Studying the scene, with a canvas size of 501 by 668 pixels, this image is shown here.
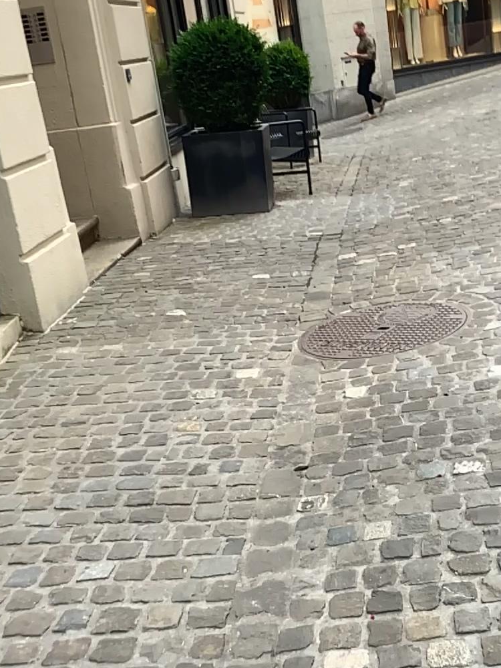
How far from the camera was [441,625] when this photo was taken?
2.23 m

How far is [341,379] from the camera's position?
3.75 meters

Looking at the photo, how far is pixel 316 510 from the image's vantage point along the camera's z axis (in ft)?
9.33

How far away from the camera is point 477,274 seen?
466 centimetres

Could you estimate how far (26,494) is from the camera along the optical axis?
10.5 feet

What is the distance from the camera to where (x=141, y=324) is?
476 cm

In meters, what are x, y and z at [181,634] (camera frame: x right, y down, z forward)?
(-0.15, 0.68, 2.40)

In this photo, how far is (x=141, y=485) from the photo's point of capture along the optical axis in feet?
10.4

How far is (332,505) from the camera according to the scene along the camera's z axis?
285 cm

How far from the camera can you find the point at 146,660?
2327 mm

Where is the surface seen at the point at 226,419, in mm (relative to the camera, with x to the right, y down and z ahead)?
(-79, 288, 3571)
